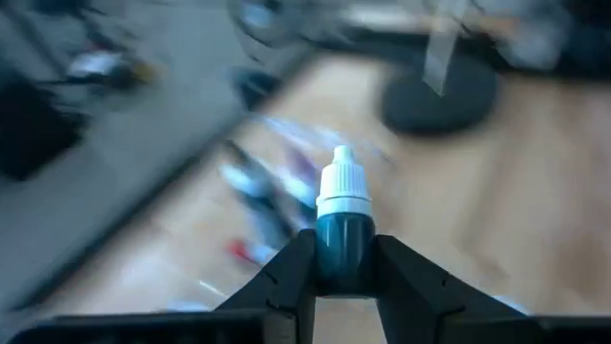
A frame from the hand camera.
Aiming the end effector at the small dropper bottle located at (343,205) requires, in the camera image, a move up.
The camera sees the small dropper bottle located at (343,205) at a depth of 0.10 m.
